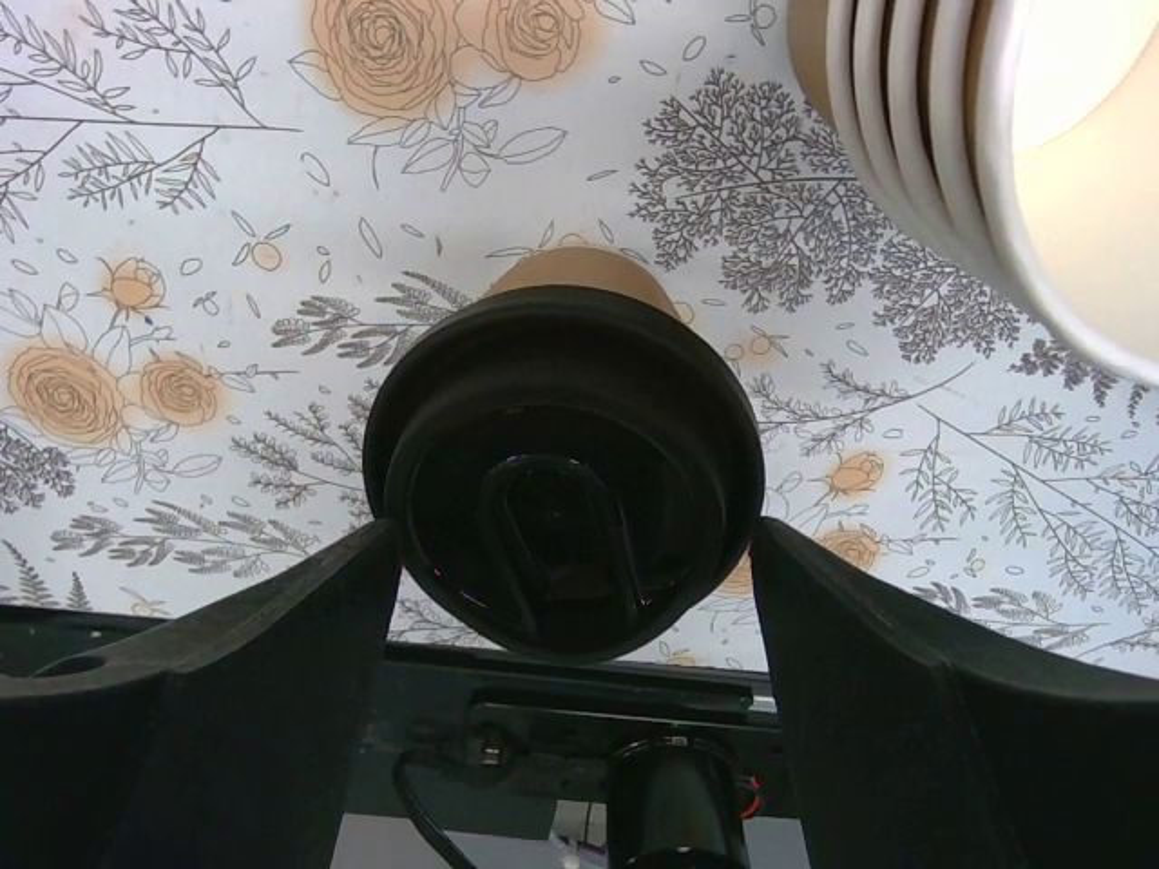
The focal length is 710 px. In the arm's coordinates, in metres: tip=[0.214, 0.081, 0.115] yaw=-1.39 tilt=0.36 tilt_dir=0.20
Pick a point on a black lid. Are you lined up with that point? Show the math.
Black lid: at (565, 466)
Spot straight below the gripper: (573, 533)
Offset right in the picture ≈ -0.002 m
Offset up in the picture ≈ 0.020 m
Picture right, in the arm's axes = (cos(yaw), sin(yaw)) = (cos(-1.39), sin(-1.39)) = (0.180, -0.984)
Picture up, in the arm's axes = (-sin(yaw), cos(yaw)) = (0.984, 0.180)
Move = offset right × picture right + offset up × picture up = -0.002 × (0.180, -0.984) + 0.020 × (0.984, 0.180) = (0.019, 0.006) m
New position = tip + move = (0.214, 0.081) + (0.019, 0.006) = (0.233, 0.087) m
Length of the move = √(0.019² + 0.006²) = 0.01992 m
Lined up (within 0.02 m)? 0.01992 < 0.02, so yes
